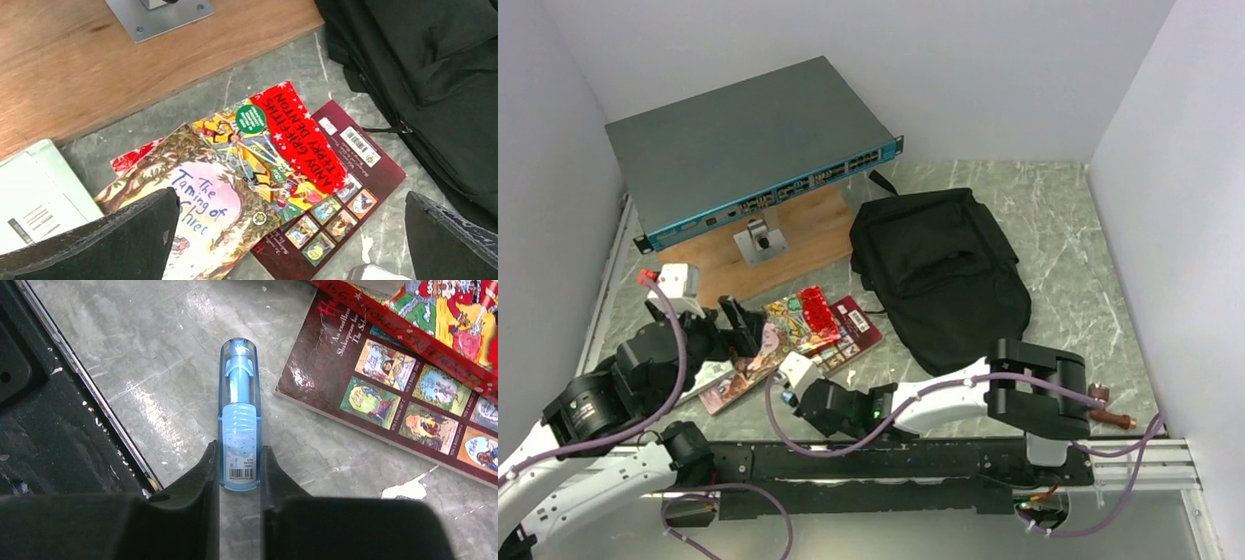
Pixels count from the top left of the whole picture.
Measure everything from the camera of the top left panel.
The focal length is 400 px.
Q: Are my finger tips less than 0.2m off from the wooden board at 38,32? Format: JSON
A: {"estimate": false}
